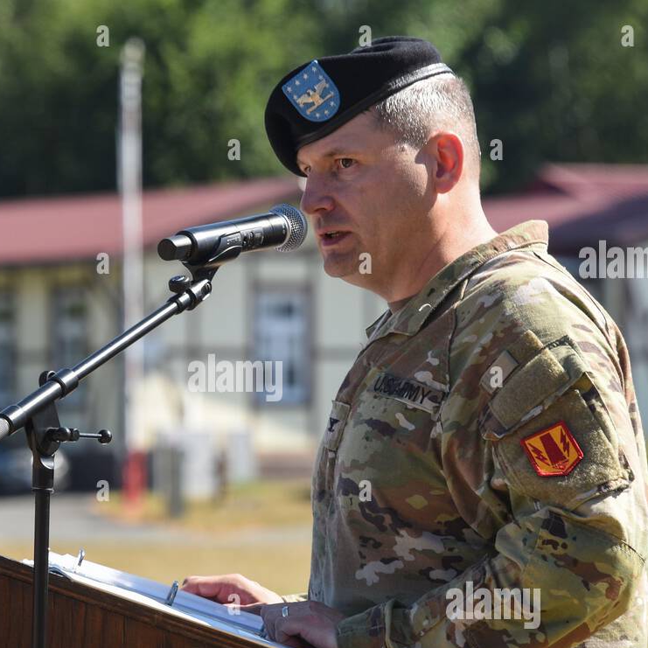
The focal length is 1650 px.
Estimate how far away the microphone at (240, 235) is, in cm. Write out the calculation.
Edges: (159, 257), (305, 220)
Real span parallel to the image plane ≈ 28.0 cm
Span in the image = √((305 - 159)² + (257 - 220)²) = 151 px
Depth = focal length × real span / span in the image = 1650 × 28.0 / 151 = 306.0 cm
